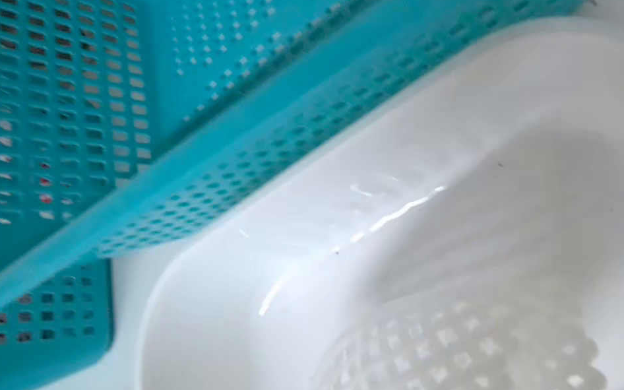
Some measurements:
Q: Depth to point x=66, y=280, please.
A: Depth: 328 millimeters.
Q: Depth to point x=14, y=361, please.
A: Depth: 294 millimeters.
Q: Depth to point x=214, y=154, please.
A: Depth: 144 millimeters.
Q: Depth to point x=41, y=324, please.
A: Depth: 307 millimeters.
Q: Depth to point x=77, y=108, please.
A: Depth: 312 millimeters.
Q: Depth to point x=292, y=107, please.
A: Depth: 127 millimeters.
